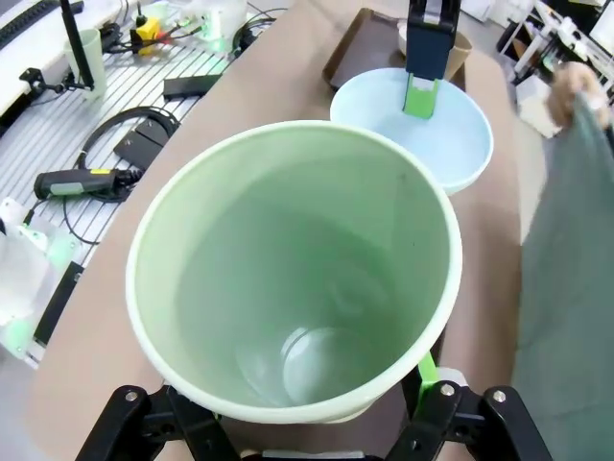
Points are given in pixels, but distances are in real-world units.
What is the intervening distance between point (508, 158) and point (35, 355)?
3.086 ft

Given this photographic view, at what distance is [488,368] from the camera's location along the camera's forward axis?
41.9 centimetres

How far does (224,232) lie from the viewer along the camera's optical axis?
0.125 meters

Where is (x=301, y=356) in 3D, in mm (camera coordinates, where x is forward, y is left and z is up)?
(181, 5, -64)

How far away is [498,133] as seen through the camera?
0.659 meters

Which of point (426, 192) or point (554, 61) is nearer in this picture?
point (426, 192)

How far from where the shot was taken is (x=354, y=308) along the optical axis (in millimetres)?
171

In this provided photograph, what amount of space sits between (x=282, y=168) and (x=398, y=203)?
4.1cm

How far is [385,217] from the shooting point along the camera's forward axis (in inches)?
4.71

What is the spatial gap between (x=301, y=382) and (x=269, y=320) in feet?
0.140

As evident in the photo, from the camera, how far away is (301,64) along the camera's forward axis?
615 mm

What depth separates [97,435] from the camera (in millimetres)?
66

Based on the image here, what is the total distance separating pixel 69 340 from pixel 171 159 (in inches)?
11.09

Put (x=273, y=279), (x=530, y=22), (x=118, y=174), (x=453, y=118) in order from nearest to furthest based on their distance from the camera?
1. (x=273, y=279)
2. (x=453, y=118)
3. (x=118, y=174)
4. (x=530, y=22)

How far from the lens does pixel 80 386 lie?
30.9 centimetres

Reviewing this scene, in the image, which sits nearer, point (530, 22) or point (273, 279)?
point (273, 279)

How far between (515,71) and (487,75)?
2389mm

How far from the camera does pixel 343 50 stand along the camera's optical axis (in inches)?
25.69

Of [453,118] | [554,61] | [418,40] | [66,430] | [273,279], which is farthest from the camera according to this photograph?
[554,61]

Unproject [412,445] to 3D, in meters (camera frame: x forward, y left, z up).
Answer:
(0.072, -0.024, -0.050)

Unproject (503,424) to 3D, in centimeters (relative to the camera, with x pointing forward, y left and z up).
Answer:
(7.3, -5.1, -5.0)

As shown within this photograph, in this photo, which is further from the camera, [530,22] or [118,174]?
[530,22]

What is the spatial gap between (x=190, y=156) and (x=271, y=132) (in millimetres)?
407
